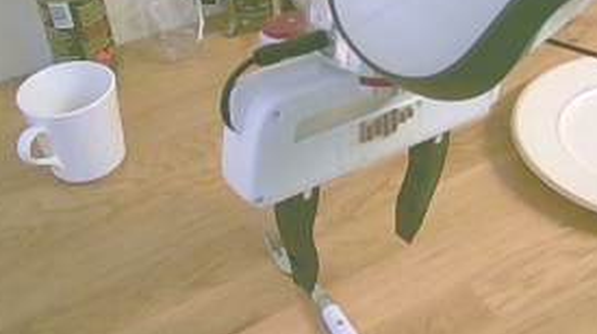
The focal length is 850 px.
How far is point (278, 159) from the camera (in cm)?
48.9
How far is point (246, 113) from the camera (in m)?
0.474
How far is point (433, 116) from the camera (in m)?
0.561
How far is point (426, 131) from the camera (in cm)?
56.5
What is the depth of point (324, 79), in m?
0.484
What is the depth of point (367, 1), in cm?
34.1
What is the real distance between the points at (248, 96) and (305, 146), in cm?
4.8
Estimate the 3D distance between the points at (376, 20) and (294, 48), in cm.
14.2
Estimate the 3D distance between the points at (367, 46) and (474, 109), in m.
0.243
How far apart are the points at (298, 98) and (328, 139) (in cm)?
4.3
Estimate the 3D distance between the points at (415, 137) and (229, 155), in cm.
12.8
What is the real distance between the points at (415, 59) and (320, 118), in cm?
16.6
